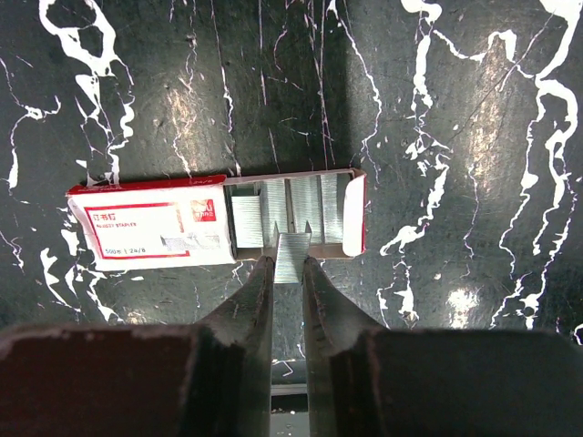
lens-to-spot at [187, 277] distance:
18.1 centimetres
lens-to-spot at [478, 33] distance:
13.0 centimetres
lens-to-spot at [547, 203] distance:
16.0 centimetres
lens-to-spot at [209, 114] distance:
14.5 centimetres
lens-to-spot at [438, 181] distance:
15.6 centimetres
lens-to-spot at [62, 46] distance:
13.4 centimetres
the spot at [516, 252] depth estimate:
17.2 centimetres
